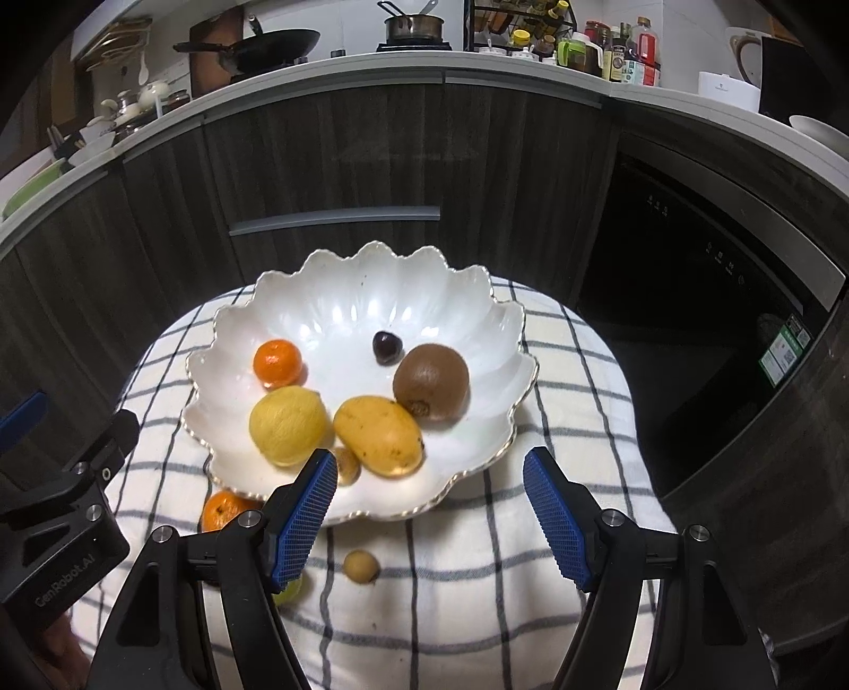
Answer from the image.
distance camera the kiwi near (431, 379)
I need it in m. 0.235 metres
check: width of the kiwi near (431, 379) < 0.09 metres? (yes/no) yes
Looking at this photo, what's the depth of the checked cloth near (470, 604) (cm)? 17.4 centimetres
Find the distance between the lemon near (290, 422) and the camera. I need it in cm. 20.8 centimetres
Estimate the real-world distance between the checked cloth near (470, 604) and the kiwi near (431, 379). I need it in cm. 16.2 centimetres
